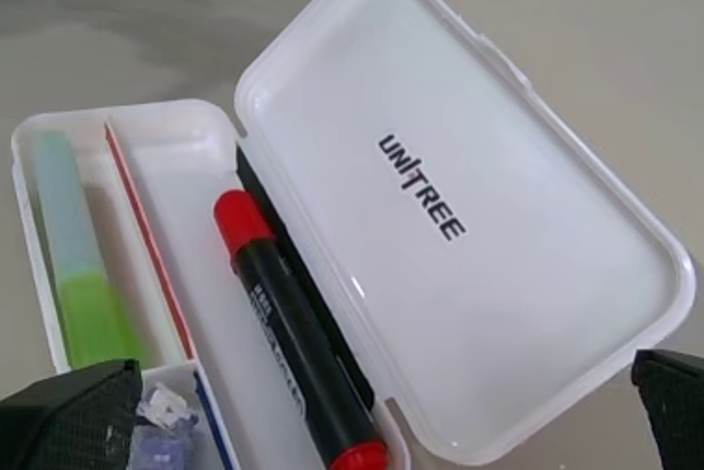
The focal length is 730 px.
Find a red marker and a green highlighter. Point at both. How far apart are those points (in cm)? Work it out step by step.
Red marker: pixel (350, 446), depth: about 20.2 cm
Green highlighter: pixel (99, 331), depth: about 21.4 cm
Gap in the image plane: about 8.0 cm
Depth gap = 21.4 - 20.2 = 1.2 cm
Straight-line distance = sqrt(gap in the image plane^2 + depth gap^2) = sqrt(8.0^2 + 1.2^2) = 8.1 cm
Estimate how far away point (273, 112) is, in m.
0.283
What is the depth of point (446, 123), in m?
0.236
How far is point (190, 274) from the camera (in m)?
0.256
